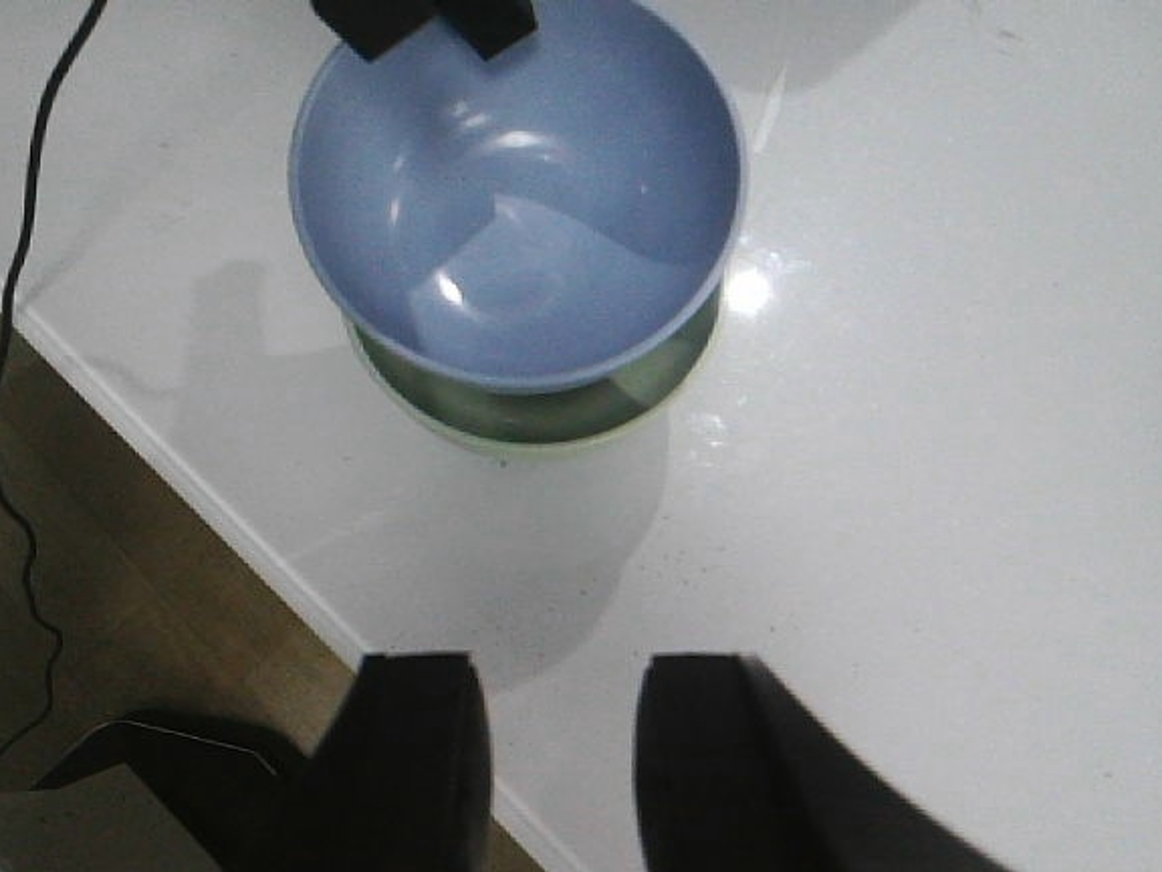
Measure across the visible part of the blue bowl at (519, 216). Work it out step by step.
True size ~ 13.4 cm
Opposite edges: (304, 243), (741, 158)
Size in pixels = sqrt((741 - 304)**2 + (243 - 158)**2) = 445 px
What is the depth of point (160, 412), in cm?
39.0
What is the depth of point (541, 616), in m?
0.362
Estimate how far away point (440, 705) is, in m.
0.091
